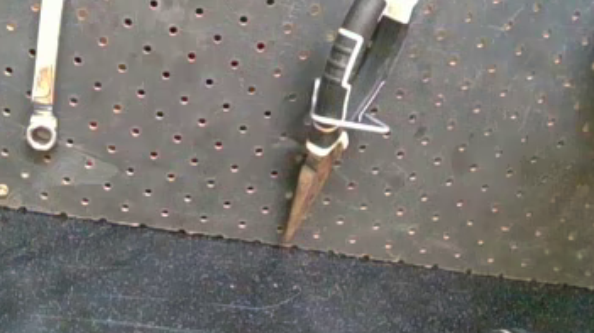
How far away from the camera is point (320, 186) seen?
1.183 ft

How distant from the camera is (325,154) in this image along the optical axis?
0.34 metres

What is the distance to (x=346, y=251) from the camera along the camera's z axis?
0.39m

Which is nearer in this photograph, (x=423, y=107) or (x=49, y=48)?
(x=49, y=48)

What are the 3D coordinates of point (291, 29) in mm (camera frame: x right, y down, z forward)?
(-4, -81, 329)

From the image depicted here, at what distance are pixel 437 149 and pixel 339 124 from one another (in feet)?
0.26

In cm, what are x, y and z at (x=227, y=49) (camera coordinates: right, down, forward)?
(-4.2, -7.0, 32.7)

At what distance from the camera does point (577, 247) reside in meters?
0.42

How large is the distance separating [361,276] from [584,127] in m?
0.17

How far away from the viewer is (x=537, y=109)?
37.2 cm

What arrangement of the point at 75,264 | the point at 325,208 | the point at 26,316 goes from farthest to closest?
the point at 325,208 > the point at 75,264 > the point at 26,316

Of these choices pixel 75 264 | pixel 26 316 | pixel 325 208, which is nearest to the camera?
pixel 26 316

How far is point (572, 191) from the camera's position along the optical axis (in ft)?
1.31

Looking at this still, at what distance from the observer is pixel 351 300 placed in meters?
0.37

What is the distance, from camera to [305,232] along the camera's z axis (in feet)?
1.26

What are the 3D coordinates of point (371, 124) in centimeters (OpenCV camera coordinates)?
(4.5, -2.6, 35.6)

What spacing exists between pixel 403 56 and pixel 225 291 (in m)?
0.18

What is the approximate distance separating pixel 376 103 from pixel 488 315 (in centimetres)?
16.7

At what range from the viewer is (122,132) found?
0.34 metres

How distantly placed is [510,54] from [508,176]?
0.08 meters

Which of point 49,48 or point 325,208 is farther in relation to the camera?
point 325,208

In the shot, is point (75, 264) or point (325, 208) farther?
point (325, 208)

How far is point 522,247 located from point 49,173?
0.33m
